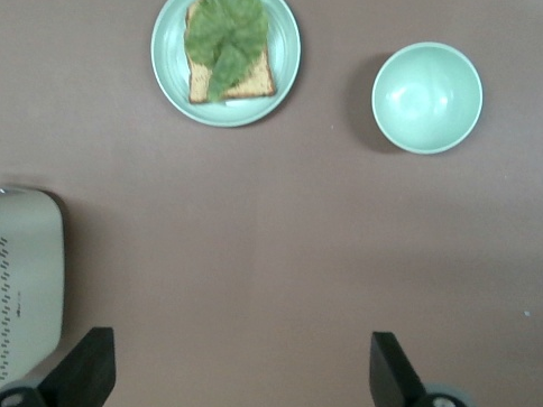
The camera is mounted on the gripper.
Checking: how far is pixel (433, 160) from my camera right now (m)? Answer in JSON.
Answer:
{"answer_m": 0.59}
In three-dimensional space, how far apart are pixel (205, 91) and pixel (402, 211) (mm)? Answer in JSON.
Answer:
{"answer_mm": 314}
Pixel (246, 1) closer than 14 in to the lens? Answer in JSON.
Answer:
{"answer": false}
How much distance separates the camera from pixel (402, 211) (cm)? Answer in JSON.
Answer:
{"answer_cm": 60}
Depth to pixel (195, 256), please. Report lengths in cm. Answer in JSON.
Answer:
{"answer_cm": 63}
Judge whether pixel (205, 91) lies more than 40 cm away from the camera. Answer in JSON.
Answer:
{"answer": true}
